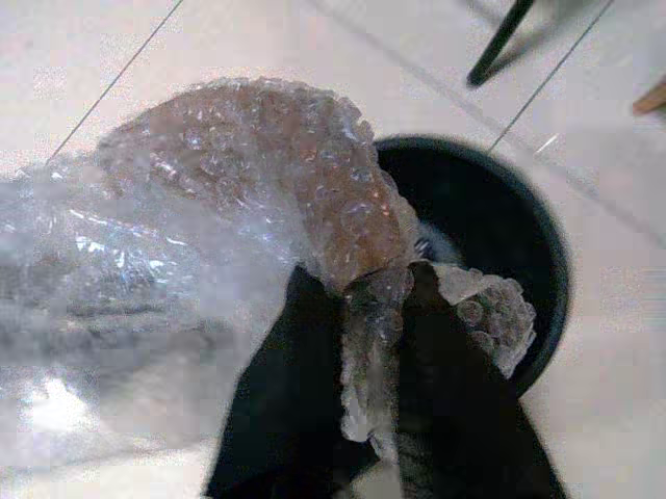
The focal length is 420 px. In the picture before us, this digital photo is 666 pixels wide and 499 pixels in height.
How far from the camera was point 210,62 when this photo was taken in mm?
656

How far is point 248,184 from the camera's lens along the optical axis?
0.098 metres

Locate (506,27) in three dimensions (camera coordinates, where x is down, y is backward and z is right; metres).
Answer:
(-0.258, -0.496, 0.206)

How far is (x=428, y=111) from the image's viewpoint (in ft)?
1.976

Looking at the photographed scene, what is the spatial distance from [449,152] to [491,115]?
29.8cm

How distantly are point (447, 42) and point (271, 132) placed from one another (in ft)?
1.979

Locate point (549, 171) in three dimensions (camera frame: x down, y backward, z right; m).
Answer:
(-0.101, -0.573, 0.297)

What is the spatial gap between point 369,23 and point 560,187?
363 mm

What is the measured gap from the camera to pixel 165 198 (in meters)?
0.107

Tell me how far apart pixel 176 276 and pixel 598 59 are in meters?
0.673

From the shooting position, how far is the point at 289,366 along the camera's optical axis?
2.46 inches

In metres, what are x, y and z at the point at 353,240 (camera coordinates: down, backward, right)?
(-0.001, -0.082, 0.004)

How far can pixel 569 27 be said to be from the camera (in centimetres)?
58.6

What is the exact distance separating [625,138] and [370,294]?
25.06 inches

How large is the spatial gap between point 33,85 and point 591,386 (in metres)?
0.948

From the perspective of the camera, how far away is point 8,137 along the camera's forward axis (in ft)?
2.257

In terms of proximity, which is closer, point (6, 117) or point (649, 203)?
point (649, 203)

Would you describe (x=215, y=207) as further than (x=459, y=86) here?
No

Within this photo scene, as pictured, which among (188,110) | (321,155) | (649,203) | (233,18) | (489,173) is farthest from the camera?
(233,18)

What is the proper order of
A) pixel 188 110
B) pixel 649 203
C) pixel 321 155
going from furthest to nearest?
pixel 649 203 → pixel 188 110 → pixel 321 155

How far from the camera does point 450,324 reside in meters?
0.070

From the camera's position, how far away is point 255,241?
9.8 centimetres

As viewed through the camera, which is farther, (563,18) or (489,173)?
(563,18)
